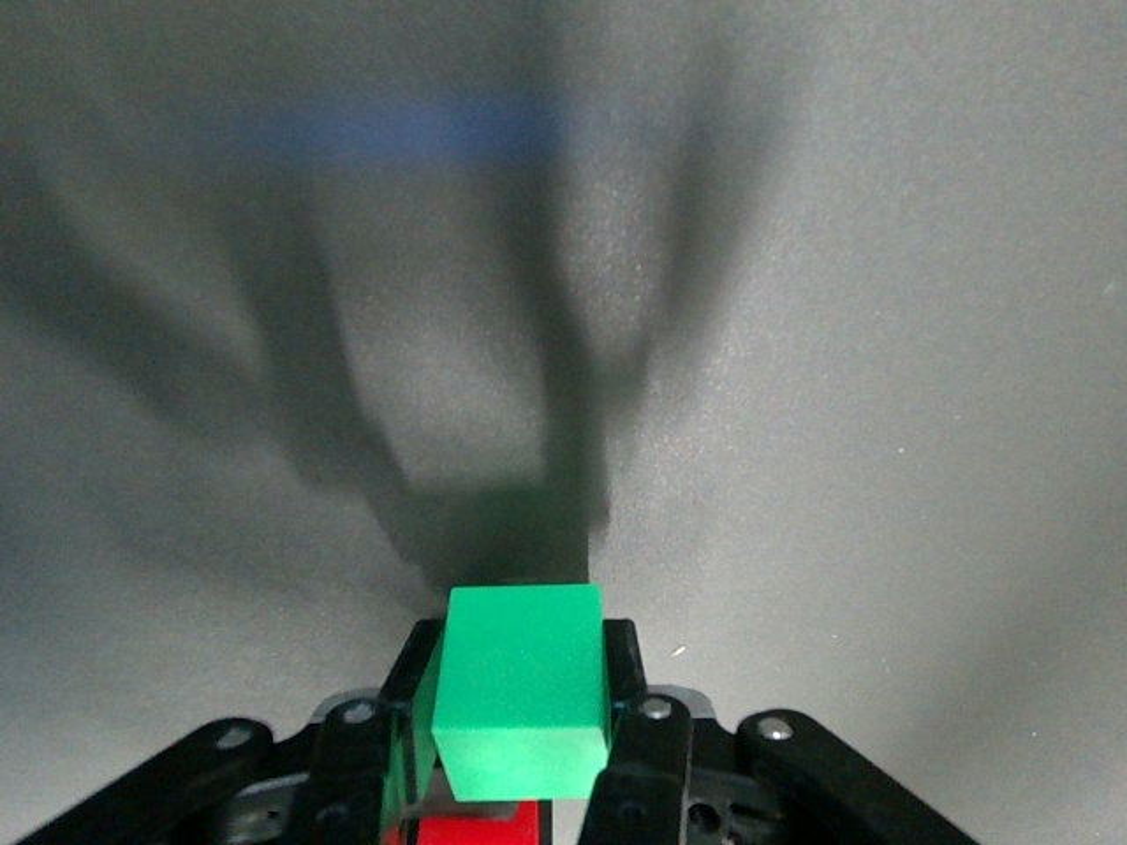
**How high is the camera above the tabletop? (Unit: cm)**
11 centimetres

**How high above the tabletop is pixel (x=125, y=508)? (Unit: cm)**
0 centimetres

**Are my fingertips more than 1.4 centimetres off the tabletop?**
Yes

